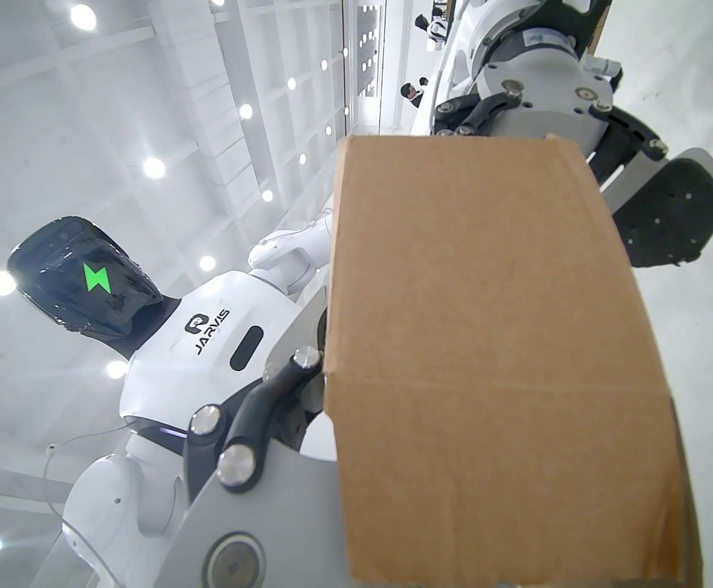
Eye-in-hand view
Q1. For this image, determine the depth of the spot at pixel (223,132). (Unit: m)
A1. It's 4.013 m away.

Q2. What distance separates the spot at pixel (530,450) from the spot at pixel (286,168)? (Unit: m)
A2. Just about 5.772 m.

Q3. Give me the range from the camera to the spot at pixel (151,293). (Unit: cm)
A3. 47.4 cm, roughly.

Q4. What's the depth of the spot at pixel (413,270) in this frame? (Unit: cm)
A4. Approximately 6.6 cm.

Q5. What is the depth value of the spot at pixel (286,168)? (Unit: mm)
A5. 5180 mm.

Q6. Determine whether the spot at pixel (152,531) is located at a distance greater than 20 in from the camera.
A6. No

